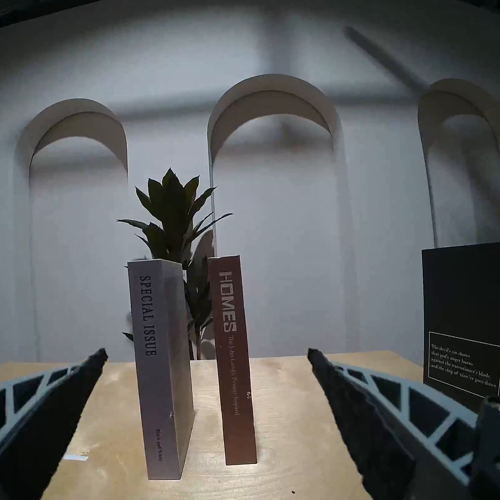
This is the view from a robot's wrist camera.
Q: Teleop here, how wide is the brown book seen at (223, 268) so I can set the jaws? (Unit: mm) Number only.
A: 40
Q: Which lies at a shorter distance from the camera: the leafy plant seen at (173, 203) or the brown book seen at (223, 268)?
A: brown book
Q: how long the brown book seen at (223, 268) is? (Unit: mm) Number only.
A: 270
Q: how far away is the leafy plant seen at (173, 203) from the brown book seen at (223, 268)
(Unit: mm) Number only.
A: 1158
